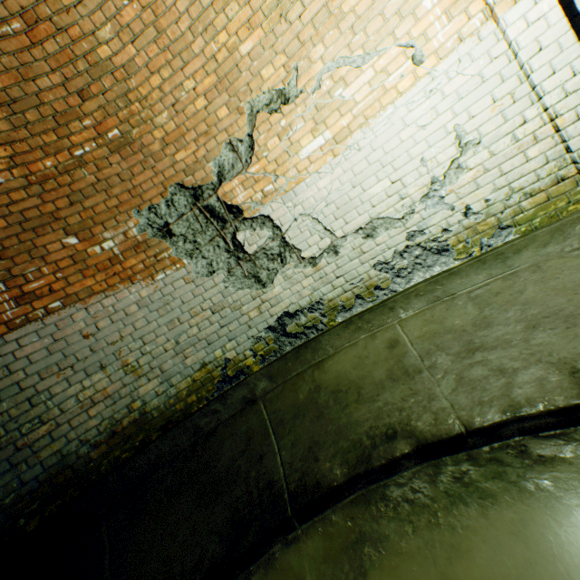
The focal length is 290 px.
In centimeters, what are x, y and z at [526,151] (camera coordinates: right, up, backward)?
(195, 114, -239)

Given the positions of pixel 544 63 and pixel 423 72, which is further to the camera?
pixel 423 72

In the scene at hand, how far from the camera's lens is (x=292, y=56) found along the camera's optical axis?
9.25 feet

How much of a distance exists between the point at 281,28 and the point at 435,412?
3549 mm

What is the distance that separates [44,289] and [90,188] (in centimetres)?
114

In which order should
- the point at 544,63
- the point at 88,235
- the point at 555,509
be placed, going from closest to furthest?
the point at 555,509, the point at 544,63, the point at 88,235

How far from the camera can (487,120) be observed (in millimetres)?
2445

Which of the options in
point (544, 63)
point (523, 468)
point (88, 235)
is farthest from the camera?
point (88, 235)

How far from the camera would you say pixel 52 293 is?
2959 millimetres

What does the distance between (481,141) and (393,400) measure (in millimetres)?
2326

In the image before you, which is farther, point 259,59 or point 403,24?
point 259,59

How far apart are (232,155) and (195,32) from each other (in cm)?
109

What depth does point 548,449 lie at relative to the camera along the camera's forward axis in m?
1.49

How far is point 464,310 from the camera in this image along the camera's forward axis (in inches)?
103

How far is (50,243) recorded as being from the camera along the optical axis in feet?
9.81

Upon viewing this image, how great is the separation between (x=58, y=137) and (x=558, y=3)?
14.1 feet

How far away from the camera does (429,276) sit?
2988 mm

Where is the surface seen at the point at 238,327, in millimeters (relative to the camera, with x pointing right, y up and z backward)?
(-602, -442, -3408)

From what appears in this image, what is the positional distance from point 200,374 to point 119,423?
35.7 inches

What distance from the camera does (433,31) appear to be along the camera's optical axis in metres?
2.41

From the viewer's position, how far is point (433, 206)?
9.20ft

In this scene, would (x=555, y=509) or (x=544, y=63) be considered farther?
(x=544, y=63)

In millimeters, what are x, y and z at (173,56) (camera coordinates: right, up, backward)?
(-1137, 2279, -2832)
